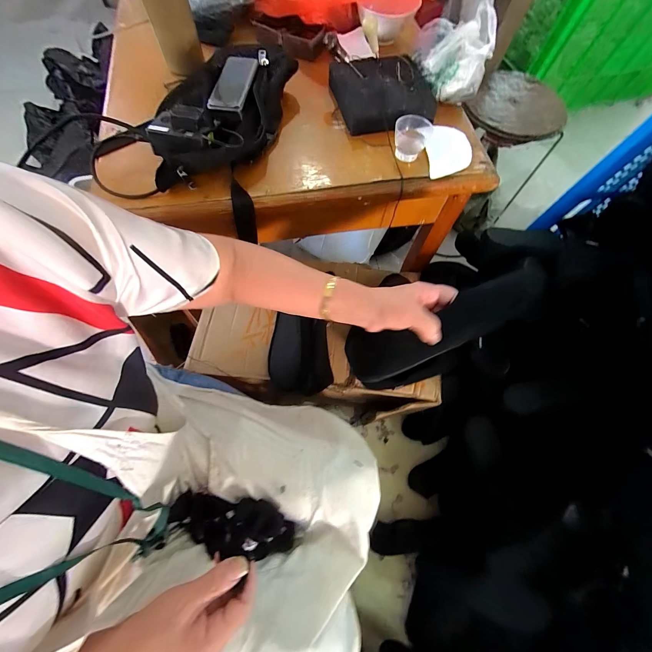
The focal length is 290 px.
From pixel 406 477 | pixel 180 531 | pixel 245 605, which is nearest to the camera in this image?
pixel 245 605

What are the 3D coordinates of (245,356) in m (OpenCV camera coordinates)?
(-0.176, 0.068, 0.636)

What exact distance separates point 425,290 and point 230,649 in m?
0.482

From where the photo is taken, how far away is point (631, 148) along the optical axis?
0.522 metres

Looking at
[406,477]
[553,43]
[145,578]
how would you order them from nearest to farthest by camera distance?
1. [145,578]
2. [406,477]
3. [553,43]

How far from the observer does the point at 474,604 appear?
62.2 centimetres

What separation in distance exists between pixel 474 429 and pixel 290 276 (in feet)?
1.801

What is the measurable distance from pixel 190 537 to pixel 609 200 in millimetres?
1036

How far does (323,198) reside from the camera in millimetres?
441

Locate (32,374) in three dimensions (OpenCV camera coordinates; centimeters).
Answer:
(-19.0, 3.1, 18.6)

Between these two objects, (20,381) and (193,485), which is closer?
(20,381)

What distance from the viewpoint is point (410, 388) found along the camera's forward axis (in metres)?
0.622

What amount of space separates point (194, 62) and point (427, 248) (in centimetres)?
55.7

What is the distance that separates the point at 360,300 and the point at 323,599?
15.06 inches

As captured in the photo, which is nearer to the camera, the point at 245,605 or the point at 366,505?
the point at 245,605

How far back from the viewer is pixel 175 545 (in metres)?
0.397

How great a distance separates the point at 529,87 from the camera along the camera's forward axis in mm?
773

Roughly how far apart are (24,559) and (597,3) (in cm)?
198.5

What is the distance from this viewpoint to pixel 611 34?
1.142 m

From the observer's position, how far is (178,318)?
3.001ft

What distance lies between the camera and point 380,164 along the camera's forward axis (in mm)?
454

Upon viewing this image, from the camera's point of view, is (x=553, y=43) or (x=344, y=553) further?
(x=553, y=43)

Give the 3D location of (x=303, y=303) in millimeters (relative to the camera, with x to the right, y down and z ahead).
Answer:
(-30, -30, 382)
